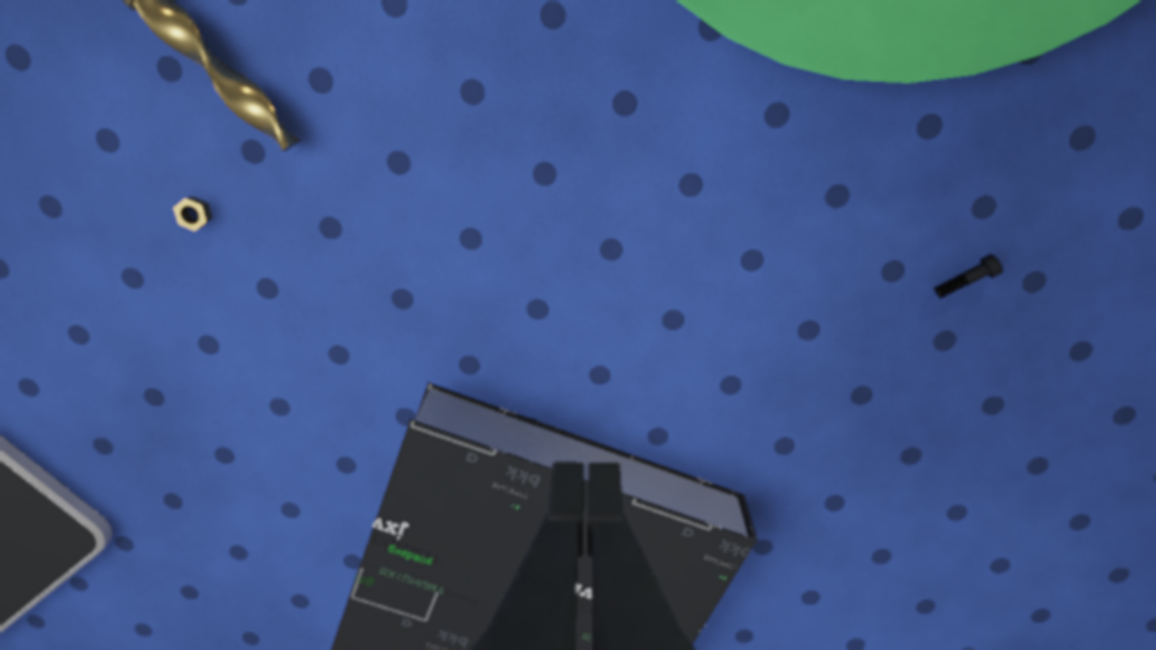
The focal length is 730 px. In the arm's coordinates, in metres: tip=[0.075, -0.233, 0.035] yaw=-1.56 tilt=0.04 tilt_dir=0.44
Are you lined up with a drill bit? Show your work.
Drill bit: at (226, 80)
Where the gripper would land: (595, 255)
Offset right in the image ≈ -0.114 m
Offset up in the image ≈ 0.057 m
Image right, in the arm's axes = (cos(yaw), sin(yaw)) = (cos(-1.56), sin(-1.56)) = (0.011, -1.000)
Image up, in the arm's axes = (-sin(yaw), cos(yaw)) = (1.000, 0.011)
Move = offset right × image right + offset up × image up = -0.114 × (0.011, -1.000) + 0.057 × (1.000, 0.011) = (0.056, 0.115) m
New position = tip + move = (0.075, -0.233) + (0.056, 0.115) = (0.131, -0.118) m
Distance to move = √(0.056² + 0.115²) = 0.128 m
Lined up (within 0.02 m)? 0.128 ≥ 0.02, so no
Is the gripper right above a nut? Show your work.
Nut: at (188, 219)
Where the gripper would land: (595, 255)
Offset right in the image ≈ -0.139 m
Offset up in the image ≈ 0.012 m
Image right, in the arm's axes = (cos(yaw), sin(yaw)) = (cos(-1.56), sin(-1.56)) = (0.011, -1.000)
Image up, in the arm's axes = (-sin(yaw), cos(yaw)) = (1.000, 0.011)
Move = offset right × image right + offset up × image up = -0.139 × (0.011, -1.000) + 0.012 × (1.000, 0.011) = (0.010, 0.139) m
New position = tip + move = (0.075, -0.233) + (0.010, 0.139) = (0.085, -0.094) m
Distance to move = √(0.010² + 0.139²) = 0.139 m
Lined up (within 0.02 m)? 0.139 ≥ 0.02, so no
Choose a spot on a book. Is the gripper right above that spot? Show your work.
Book: at (492, 513)
Where the gripper would land: (595, 255)
Offset right in the image ≈ -0.035 m
Offset up in the image ≈ -0.089 m
Image right, in the arm's axes = (cos(yaw), sin(yaw)) = (cos(-1.56), sin(-1.56)) = (0.011, -1.000)
Image up, in the arm's axes = (-sin(yaw), cos(yaw)) = (1.000, 0.011)
Move = offset right × image right + offset up × image up = -0.035 × (0.011, -1.000) + (-0.089) × (1.000, 0.011) = (-0.089, 0.034) m
New position = tip + move = (0.075, -0.233) + (-0.089, 0.034) = (-0.014, -0.199) m
Distance to move = √((-0.089)² + 0.034²) = 0.095 m
Lined up (within 0.02 m)? 0.095 ≥ 0.02, so no
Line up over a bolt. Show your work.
Bolt: at (970, 277)
Where the gripper would land: (595, 255)
Offset right in the image ≈ 0.126 m
Offset up in the image ≈ -0.003 m
Image right, in the arm's axes = (cos(yaw), sin(yaw)) = (cos(-1.56), sin(-1.56)) = (0.011, -1.000)
Image up, in the arm's axes = (-sin(yaw), cos(yaw)) = (1.000, 0.011)
Move = offset right × image right + offset up × image up = 0.126 × (0.011, -1.000) + (-0.003) × (1.000, 0.011) = (-0.002, -0.126) m
New position = tip + move = (0.075, -0.233) + (-0.002, -0.126) = (0.073, -0.359) m
Distance to move = √((-0.002)² + (-0.126)²) = 0.126 m
Lined up already (within 0.02 m)? 0.126 ≥ 0.02, so no
